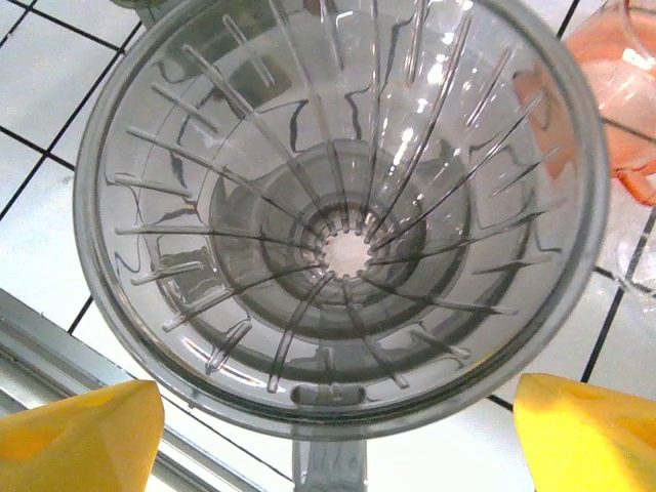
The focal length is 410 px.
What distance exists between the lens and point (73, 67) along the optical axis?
0.322 m

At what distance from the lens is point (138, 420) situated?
84 mm

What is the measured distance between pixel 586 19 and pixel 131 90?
32.6 cm

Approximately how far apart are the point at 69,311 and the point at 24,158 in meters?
0.129

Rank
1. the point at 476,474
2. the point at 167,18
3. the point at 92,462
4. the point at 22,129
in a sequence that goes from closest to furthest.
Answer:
the point at 92,462
the point at 167,18
the point at 476,474
the point at 22,129

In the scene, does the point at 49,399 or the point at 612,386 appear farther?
the point at 49,399

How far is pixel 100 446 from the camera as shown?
71 millimetres

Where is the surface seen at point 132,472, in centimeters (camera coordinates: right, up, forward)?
(-3.9, -4.5, 8.1)

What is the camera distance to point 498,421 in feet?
0.762

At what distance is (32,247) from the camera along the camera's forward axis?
288 millimetres

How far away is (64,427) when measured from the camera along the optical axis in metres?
0.069

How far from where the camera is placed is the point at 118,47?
322 millimetres

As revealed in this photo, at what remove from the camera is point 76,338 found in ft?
0.879

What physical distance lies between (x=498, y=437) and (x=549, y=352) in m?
0.059

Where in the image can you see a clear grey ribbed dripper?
(338, 205)

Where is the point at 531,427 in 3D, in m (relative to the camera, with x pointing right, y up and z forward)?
(0.044, -0.038, 0.086)

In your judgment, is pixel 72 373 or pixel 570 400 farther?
pixel 72 373
